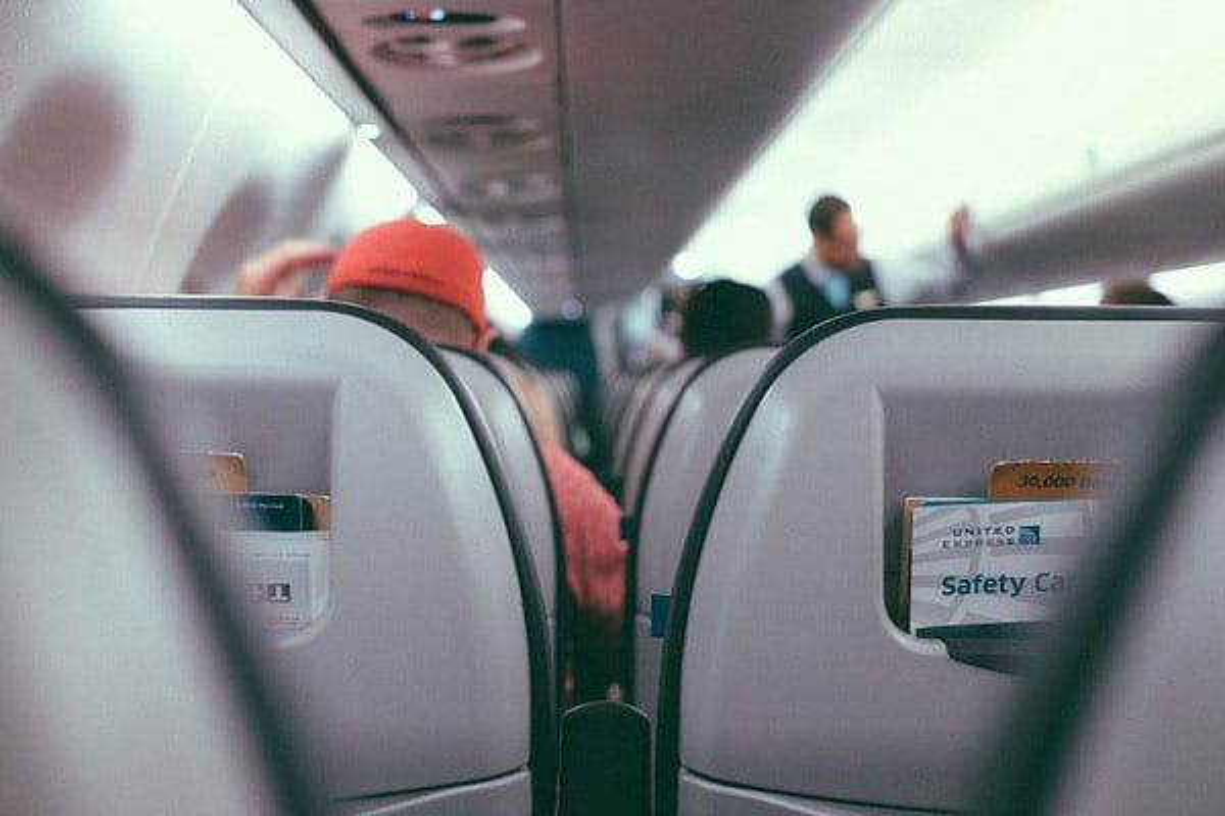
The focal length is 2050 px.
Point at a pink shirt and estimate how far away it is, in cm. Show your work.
Pixel: (589, 539)
Opposite edges: (558, 447), (613, 637)
Apparent size = sqrt((613 - 558)**2 + (637 - 447)**2) = 198 px
Real size ~ 23.0 cm
Distance = focal length * real size / apparent size = 2050 * 23.0 / 198 = 238.1 cm
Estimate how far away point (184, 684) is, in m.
1.205
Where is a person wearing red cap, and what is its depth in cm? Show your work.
Pixel: (460, 317)
Opposite edges: (358, 235), (619, 664)
Apparent size = sqrt((619 - 358)**2 + (664 - 235)**2) = 502 px
Real size ~ 62.6 cm
Distance = focal length * real size / apparent size = 2050 * 62.6 / 502 = 255.6 cm
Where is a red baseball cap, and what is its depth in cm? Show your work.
Pixel: (415, 266)
Opposite edges: (341, 251), (482, 278)
Apparent size = sqrt((482 - 341)**2 + (278 - 251)**2) = 144 px
Real size ~ 18.0 cm
Distance = focal length * real size / apparent size = 2050 * 18.0 / 144 = 256.2 cm
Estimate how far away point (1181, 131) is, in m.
3.873
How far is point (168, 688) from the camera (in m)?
1.205
